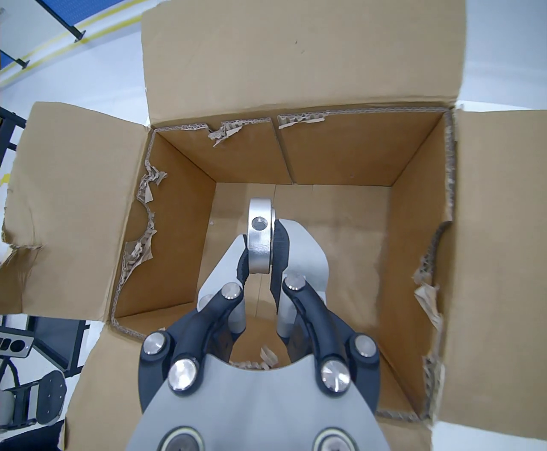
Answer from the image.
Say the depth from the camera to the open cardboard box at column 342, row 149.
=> In this image, the depth of the open cardboard box at column 342, row 149 is roughly 23.0cm.
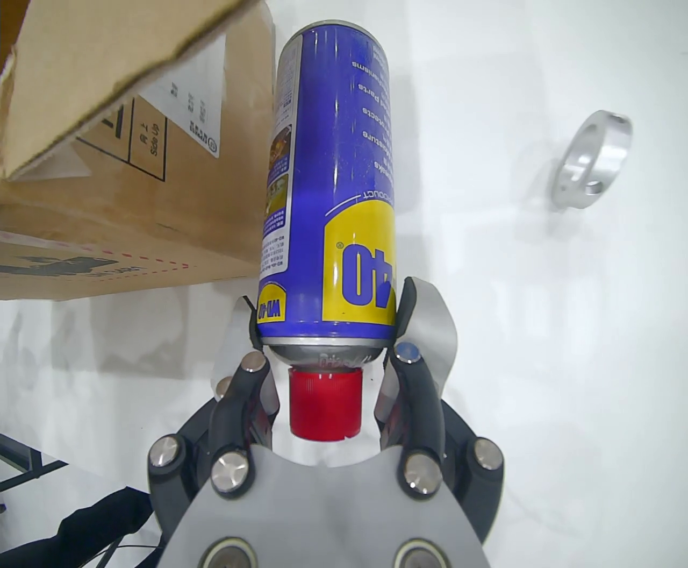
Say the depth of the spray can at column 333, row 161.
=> In this image, the depth of the spray can at column 333, row 161 is roughly 10.1cm.
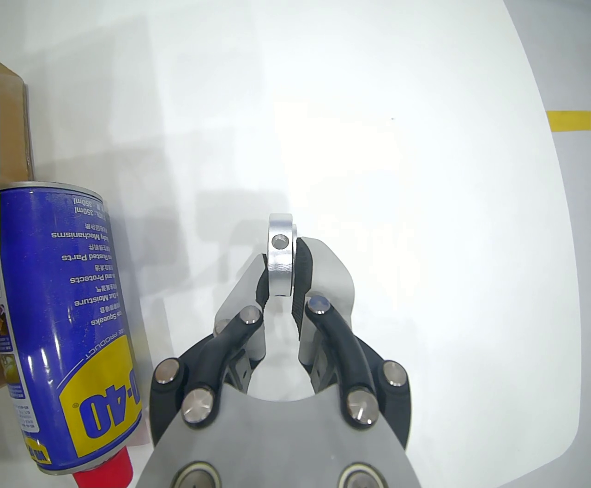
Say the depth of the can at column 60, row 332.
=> In this image, the depth of the can at column 60, row 332 is roughly 11.2cm.
